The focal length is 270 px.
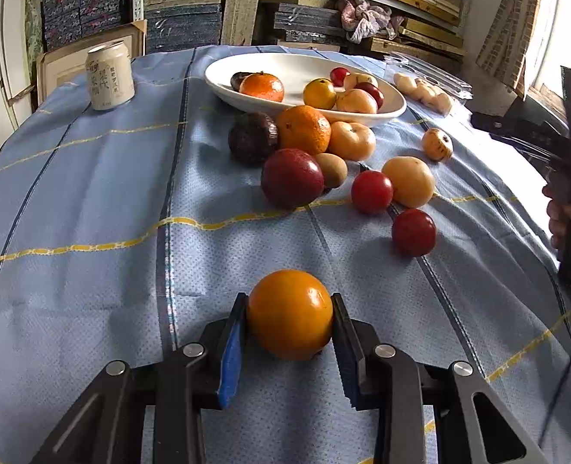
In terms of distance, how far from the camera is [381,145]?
0.257 m

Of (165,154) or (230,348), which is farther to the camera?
(165,154)

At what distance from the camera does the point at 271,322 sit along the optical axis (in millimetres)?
93

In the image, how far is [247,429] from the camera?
0.090 meters

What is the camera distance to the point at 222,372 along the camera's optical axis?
6.9 cm

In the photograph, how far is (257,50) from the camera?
21.31 inches

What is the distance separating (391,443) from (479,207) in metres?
0.254

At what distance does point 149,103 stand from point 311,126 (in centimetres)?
22.8

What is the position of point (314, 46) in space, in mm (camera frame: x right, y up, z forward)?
(150, 987, 1162)

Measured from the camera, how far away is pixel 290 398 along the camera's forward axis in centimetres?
10.1

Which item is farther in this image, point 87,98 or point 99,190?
point 87,98

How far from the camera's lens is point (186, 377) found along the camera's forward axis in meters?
0.062

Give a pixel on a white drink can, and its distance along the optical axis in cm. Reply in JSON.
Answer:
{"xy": [109, 75], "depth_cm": 23.4}

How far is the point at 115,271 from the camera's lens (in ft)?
0.425

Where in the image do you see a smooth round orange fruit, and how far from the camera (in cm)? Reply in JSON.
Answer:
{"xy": [290, 314], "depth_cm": 9.3}

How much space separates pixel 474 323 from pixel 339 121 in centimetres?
19.2

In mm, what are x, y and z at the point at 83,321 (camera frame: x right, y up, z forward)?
(-109, -48, 106)

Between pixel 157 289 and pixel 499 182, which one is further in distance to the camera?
pixel 499 182

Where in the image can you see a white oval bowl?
(220, 81)

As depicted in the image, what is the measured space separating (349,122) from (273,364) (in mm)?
206
